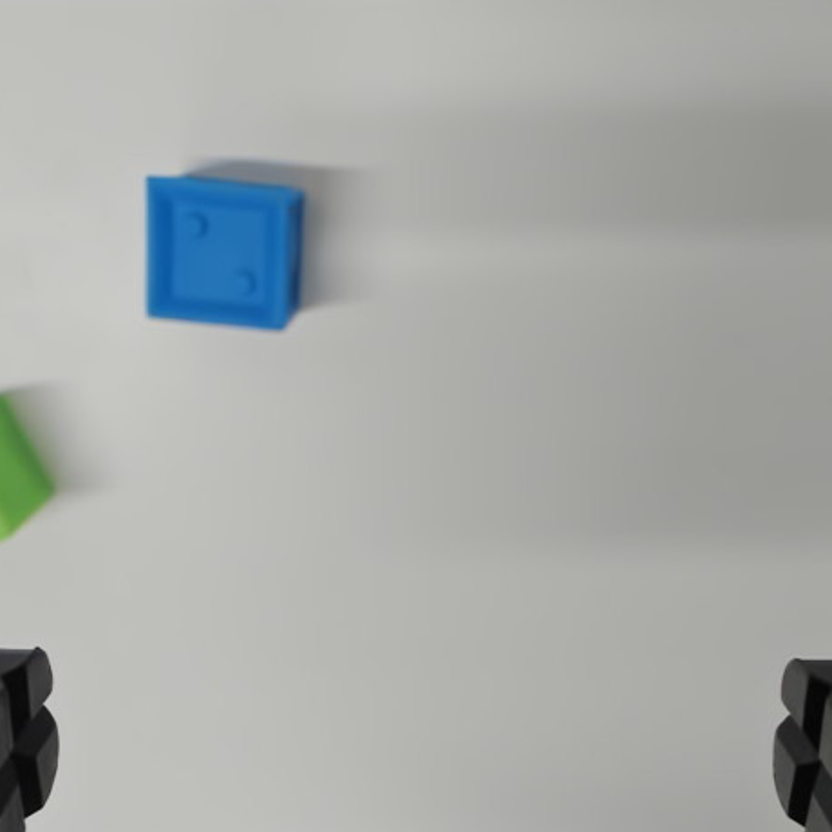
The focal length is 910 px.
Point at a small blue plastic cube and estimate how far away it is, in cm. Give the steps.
Location: (223, 236)
Edge pixels: (220, 322), (226, 181)
Span in the image = √((226 − 220)² + (322 − 181)²) = 141 px
Real span ≈ 5.4 cm
Depth = focal length × real span / span in the image = 910 × 5.4 / 141 = 34.9 cm
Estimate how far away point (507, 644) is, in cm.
45.5
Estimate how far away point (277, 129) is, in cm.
39.2
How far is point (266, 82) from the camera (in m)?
0.388
